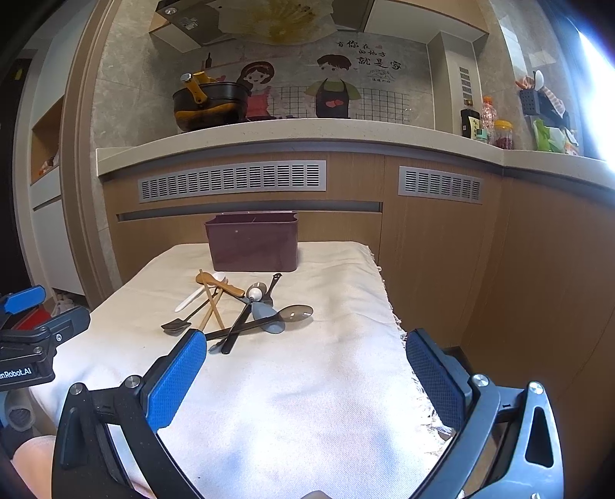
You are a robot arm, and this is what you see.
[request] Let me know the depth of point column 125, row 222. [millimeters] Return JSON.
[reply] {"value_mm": 653}
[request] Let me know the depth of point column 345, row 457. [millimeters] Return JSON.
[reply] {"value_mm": 143}
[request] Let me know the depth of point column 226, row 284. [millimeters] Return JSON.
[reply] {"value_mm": 409}
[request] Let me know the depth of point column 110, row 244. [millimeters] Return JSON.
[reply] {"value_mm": 675}
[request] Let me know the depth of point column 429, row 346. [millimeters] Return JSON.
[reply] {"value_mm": 87}
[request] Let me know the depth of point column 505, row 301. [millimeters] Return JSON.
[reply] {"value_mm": 538}
